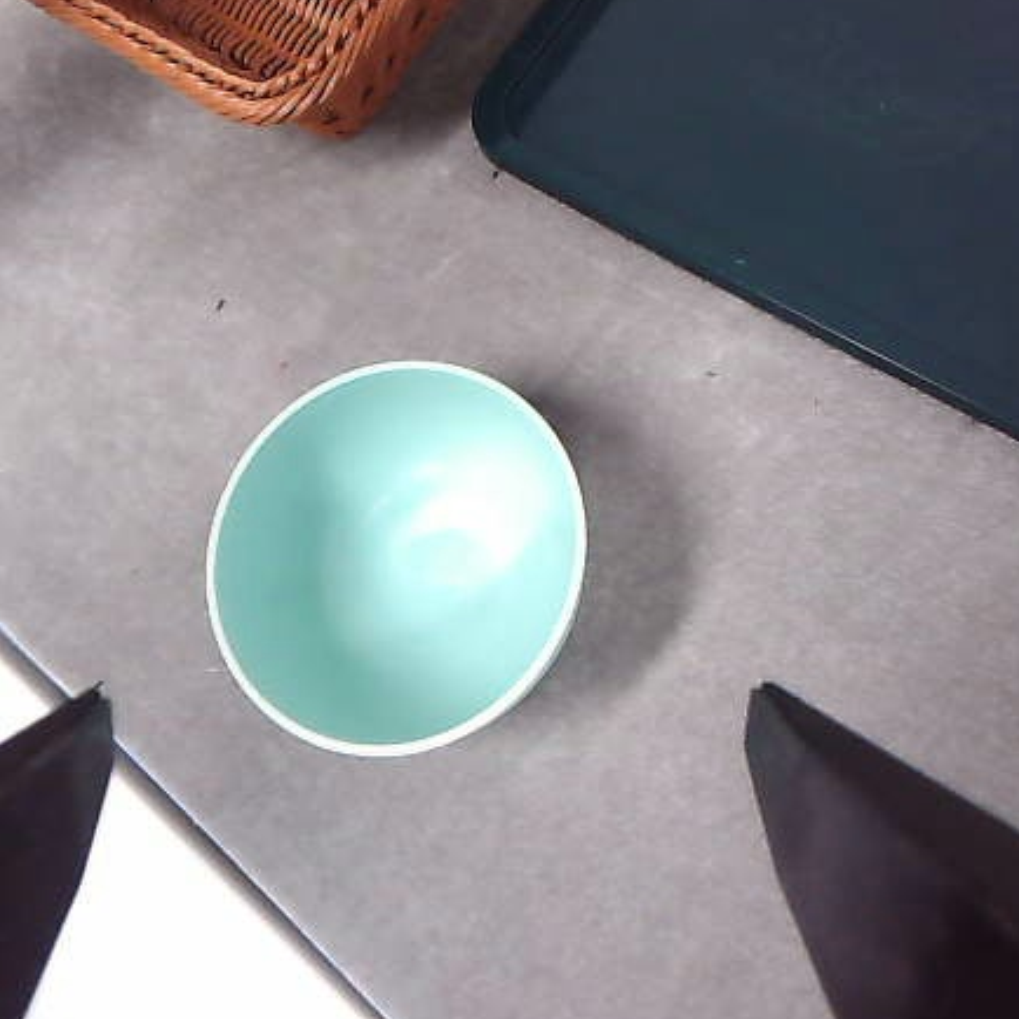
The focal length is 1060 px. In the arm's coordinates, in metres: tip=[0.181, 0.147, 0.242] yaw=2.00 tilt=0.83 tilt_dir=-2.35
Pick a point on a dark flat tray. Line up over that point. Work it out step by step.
Dark flat tray: pixel (860, 142)
Spot straight below the gripper: (690, 839)
Gap right in the image ≈ 0.077 m
Gap up in the image ≈ 0.222 m
Image right, in the arm's axes = (cos(yaw), sin(yaw)) = (cos(2.00), sin(2.00)) = (-0.416, 0.909)
Image up, in the arm's axes = (-sin(yaw), cos(yaw)) = (-0.909, -0.416)
Move = gap right × image right + gap up × image up = 0.077 × (-0.416, 0.909) + 0.222 × (-0.909, -0.416) = (-0.234, -0.022) m
Target = tip + move = (0.181, 0.147) + (-0.234, -0.022) = (-0.053, 0.125) m
Distance to move = √((-0.234)² + (-0.022)²) = 0.235 m
Lined up before the move (within 0.02 m)? 0.235 ≥ 0.02, so no
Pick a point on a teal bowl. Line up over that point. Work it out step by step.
Teal bowl: pixel (395, 559)
Spot straight below the gripper: (690, 839)
Gap right in the image ≈ -0.089 m
Gap up in the image ≈ 0.090 m
Image right, in the arm's axes = (cos(yaw), sin(yaw)) = (cos(2.00), sin(2.00)) = (-0.416, 0.909)
Image up, in the arm's axes = (-sin(yaw), cos(yaw)) = (-0.909, -0.416)
Move = gap right × image right + gap up × image up = -0.089 × (-0.416, 0.909) + 0.090 × (-0.909, -0.416) = (-0.045, -0.118) m
Target = tip + move = (0.181, 0.147) + (-0.045, -0.118) = (0.136, 0.029) m
Distance to move = √((-0.045)² + (-0.118)²) = 0.126 m
Lined up before the move (within 0.02 m)? 0.126 ≥ 0.02, so no
